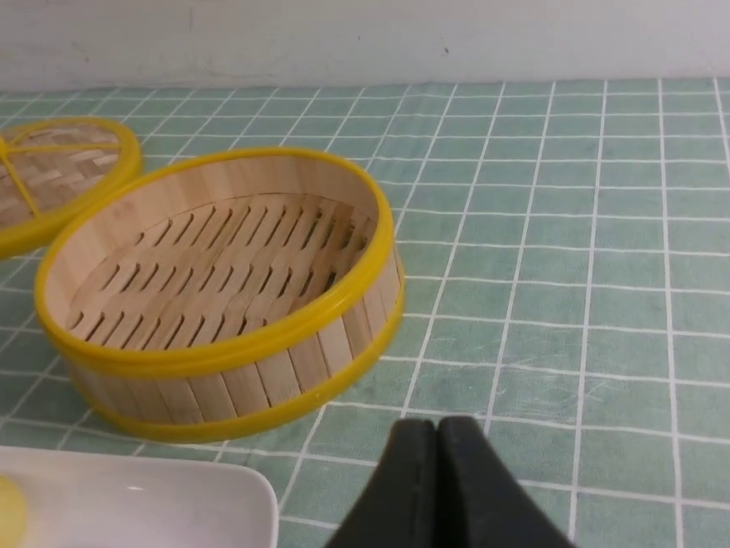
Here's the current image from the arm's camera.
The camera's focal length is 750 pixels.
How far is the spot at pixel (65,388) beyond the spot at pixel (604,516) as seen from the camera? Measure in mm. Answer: By about 126 millimetres.
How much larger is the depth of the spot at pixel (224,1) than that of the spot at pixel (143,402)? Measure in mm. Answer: The spot at pixel (224,1) is farther by 382 millimetres.
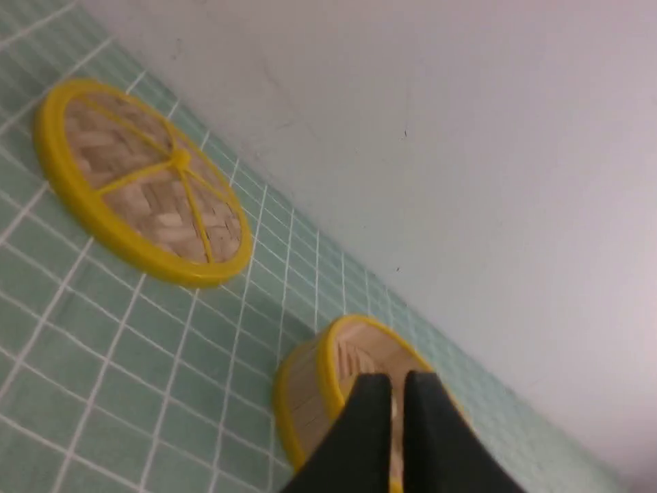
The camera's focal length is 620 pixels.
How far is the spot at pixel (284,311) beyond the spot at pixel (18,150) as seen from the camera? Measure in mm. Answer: By about 172 millimetres.
